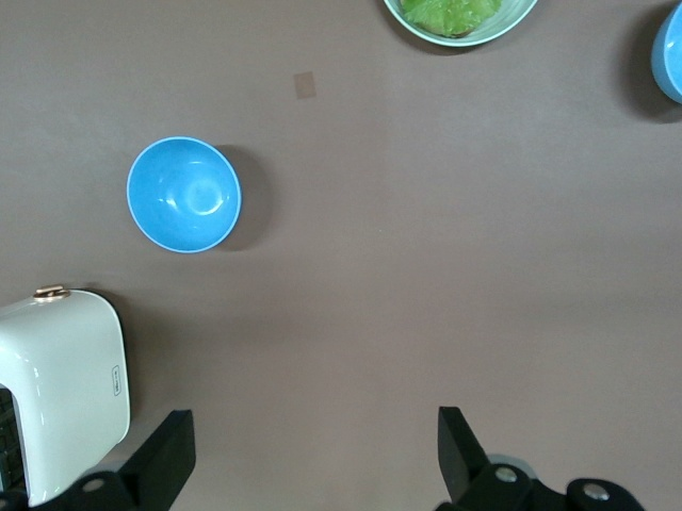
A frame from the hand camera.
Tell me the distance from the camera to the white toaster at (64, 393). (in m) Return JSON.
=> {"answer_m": 0.450}
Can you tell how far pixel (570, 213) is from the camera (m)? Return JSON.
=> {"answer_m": 0.520}
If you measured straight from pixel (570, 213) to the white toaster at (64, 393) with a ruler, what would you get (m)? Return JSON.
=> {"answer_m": 0.633}
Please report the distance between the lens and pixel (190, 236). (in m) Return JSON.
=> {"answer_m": 0.513}
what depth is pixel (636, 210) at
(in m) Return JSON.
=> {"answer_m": 0.516}
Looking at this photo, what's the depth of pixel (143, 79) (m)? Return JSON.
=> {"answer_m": 0.507}
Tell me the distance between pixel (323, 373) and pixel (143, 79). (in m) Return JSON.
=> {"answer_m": 0.445}
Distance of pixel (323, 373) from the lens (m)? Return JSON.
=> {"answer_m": 0.573}
